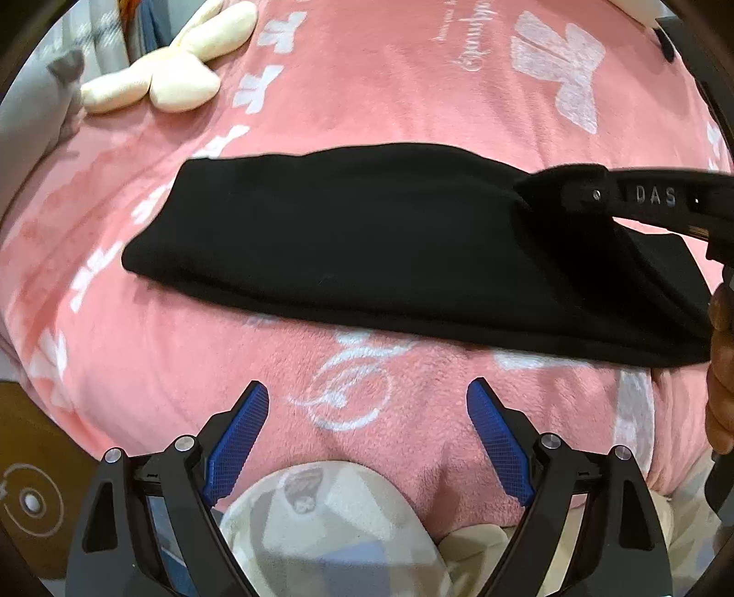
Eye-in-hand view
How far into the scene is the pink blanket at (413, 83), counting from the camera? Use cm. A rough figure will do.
That's 36 centimetres.
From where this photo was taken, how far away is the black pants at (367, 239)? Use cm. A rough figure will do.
Maybe 19 centimetres.
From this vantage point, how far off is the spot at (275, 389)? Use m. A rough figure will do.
The depth is 0.16 metres.
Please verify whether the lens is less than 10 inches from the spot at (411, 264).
yes
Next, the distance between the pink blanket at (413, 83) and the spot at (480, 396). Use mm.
approx 488 millimetres
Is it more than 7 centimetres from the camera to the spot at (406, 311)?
yes
